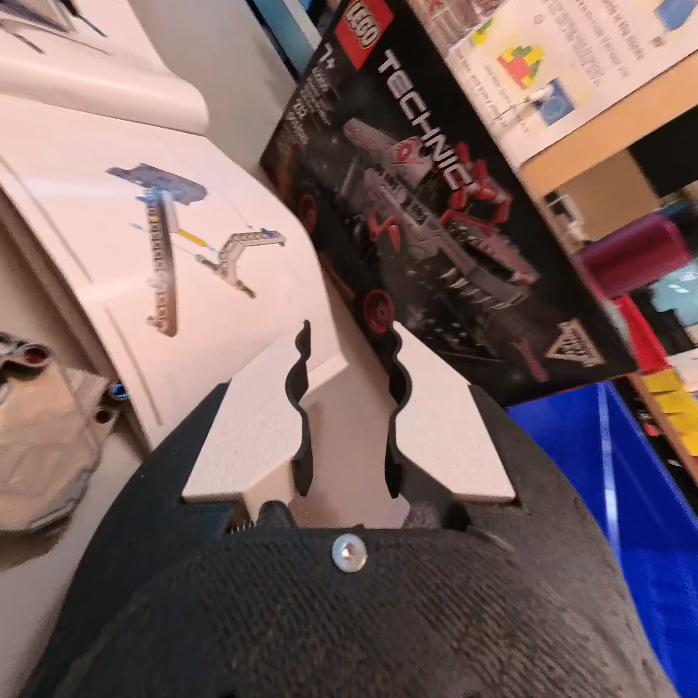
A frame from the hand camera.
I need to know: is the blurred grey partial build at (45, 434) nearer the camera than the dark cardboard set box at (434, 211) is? Yes
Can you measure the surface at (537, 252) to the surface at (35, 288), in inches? Roughly 9.1 in
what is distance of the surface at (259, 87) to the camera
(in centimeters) Roughly 29.7 cm
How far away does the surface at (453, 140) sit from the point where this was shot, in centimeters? Roughly 16.0 cm
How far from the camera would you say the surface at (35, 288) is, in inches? Roughly 4.7 in
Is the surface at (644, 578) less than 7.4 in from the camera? No
